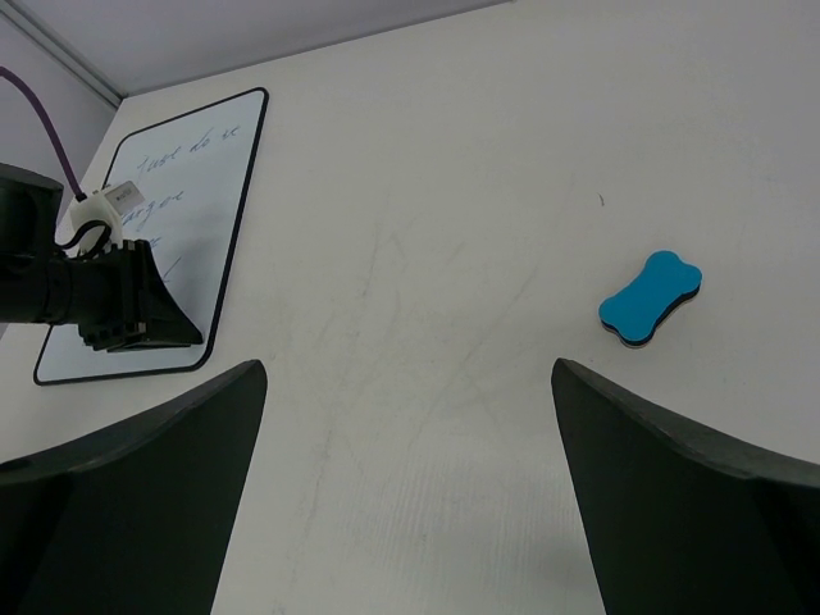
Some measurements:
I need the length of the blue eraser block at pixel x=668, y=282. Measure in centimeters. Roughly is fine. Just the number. 7
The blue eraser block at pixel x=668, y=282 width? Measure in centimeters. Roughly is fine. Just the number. 3
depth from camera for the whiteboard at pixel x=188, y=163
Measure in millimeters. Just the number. 704
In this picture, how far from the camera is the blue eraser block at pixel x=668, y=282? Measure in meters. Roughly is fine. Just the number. 0.36
